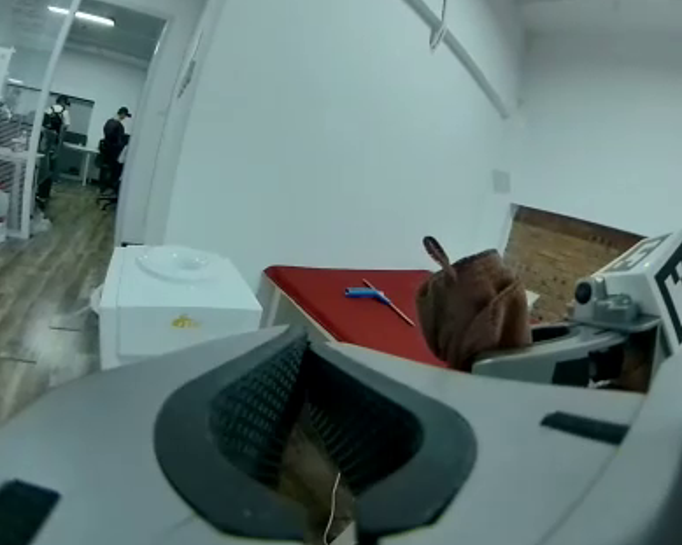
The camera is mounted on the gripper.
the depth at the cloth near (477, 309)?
~17.4 centimeters
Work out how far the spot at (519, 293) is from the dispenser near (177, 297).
~47.4 centimeters
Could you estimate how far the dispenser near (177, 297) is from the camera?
~41.7 centimeters
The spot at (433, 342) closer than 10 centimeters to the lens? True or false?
False
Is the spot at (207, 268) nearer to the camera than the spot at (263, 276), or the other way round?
The spot at (207, 268)
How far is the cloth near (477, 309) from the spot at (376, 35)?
~121.8 centimeters
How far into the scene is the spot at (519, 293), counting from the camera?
~16.9 centimeters
